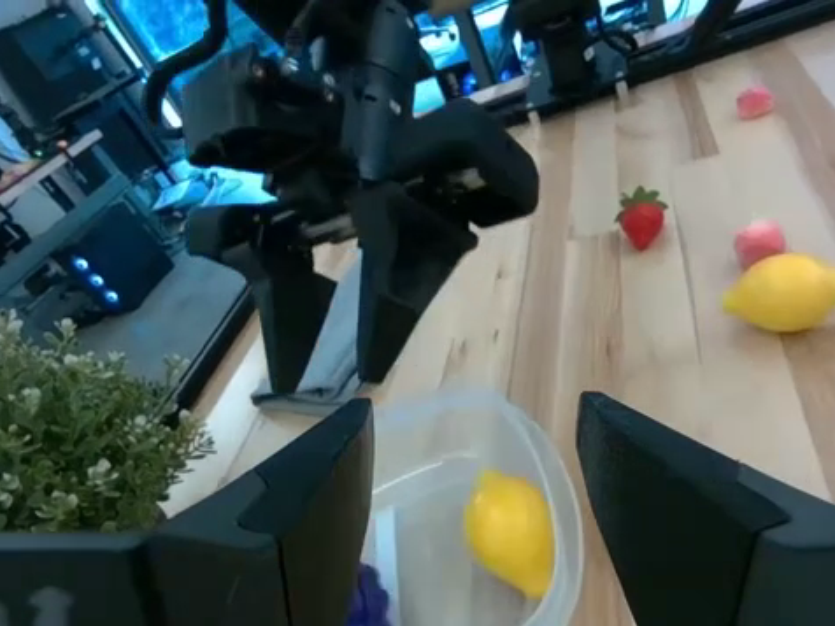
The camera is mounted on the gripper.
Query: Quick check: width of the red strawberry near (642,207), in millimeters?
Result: ~35 mm.
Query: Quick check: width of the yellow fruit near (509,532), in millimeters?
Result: ~42 mm.
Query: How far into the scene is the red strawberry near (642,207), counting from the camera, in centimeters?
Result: ~43.4 cm.
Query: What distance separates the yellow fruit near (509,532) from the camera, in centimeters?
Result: ~26.3 cm.
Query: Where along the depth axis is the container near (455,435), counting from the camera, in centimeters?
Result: ~37.9 cm.
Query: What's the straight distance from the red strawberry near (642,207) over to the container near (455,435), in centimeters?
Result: ~22.7 cm.
